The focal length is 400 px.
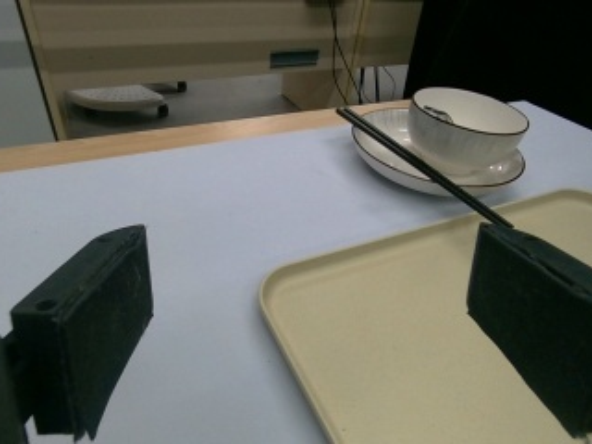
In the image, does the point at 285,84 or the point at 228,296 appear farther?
the point at 285,84

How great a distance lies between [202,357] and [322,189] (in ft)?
0.712

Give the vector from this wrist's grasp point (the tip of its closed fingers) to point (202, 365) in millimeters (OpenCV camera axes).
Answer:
(-57, 78, 119)

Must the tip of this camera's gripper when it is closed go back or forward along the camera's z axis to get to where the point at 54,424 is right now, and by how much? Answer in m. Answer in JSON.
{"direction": "back", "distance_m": 0.050}

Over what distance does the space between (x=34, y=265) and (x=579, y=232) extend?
46.5 centimetres

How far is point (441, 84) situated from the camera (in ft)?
4.522

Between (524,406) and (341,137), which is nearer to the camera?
(524,406)

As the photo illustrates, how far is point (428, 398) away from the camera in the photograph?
233 millimetres

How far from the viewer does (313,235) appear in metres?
0.341

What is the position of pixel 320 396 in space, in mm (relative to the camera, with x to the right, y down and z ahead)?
(14, 98, 225)

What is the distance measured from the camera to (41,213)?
32.2cm

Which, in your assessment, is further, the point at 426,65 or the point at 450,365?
the point at 426,65

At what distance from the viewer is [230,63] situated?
4.757ft

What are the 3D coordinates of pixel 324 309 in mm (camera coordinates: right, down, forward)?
(19, 60, 275)

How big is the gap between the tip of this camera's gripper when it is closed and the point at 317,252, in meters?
0.213

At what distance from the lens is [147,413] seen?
0.671 feet

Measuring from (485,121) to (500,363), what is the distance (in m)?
0.286

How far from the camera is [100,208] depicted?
338 mm

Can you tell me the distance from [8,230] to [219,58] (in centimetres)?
126.6

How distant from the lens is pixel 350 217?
0.368 metres

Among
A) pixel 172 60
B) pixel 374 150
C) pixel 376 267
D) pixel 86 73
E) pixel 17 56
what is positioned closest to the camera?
pixel 376 267

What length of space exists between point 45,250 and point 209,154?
199 millimetres

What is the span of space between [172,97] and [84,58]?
80.6cm

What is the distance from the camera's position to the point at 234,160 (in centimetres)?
43.0

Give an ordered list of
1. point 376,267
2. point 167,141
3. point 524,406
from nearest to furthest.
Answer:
point 524,406 → point 376,267 → point 167,141

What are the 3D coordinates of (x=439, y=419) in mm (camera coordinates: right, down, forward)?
(78, 108, 224)

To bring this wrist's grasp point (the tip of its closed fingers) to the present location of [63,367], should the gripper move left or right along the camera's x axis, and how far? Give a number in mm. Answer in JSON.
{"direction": "left", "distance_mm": 39}
